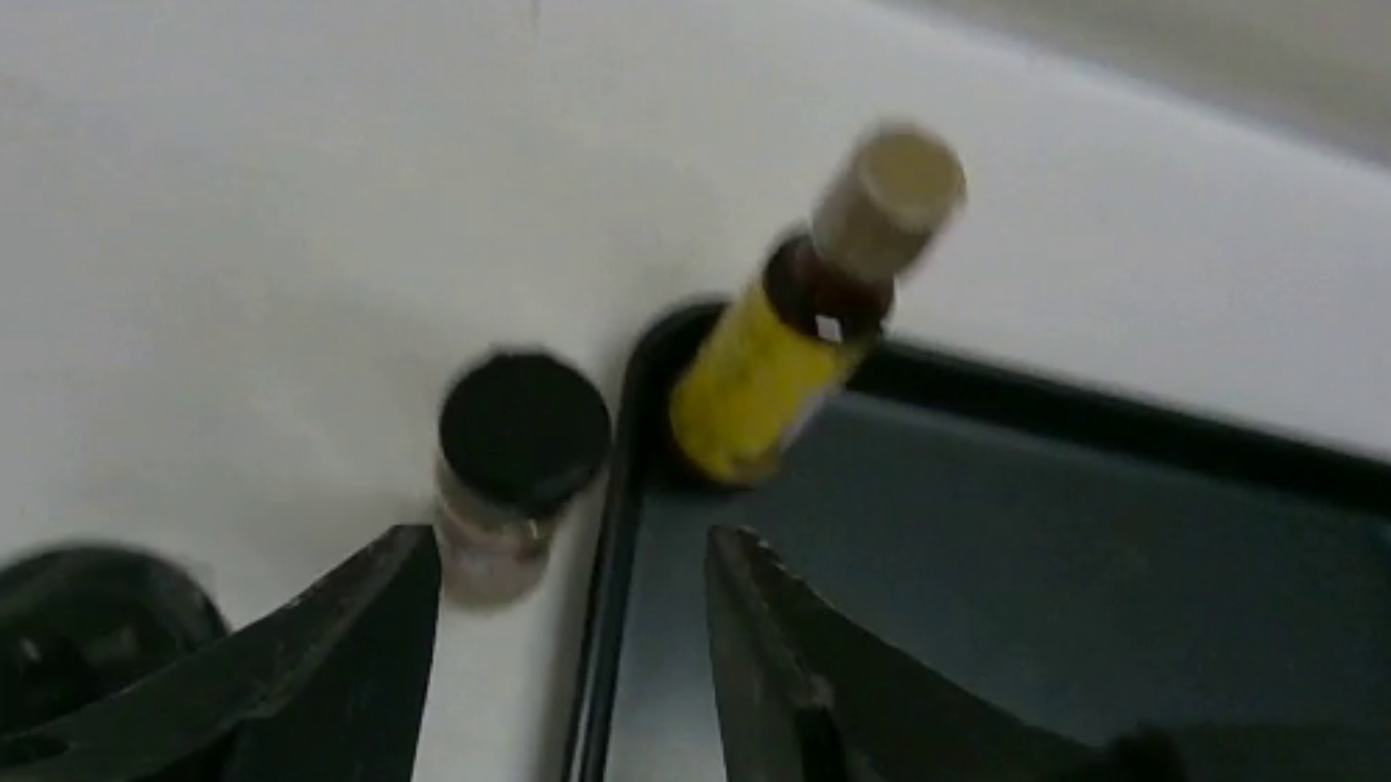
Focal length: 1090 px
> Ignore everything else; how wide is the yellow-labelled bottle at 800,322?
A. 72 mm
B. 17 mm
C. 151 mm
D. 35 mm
D
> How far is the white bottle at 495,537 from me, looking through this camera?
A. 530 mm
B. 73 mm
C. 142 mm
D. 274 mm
D
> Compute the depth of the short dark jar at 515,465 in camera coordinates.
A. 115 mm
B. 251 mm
B
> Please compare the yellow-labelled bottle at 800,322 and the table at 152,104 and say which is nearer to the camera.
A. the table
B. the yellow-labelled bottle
B
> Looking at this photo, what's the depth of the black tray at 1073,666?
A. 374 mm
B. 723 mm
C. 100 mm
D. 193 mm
A
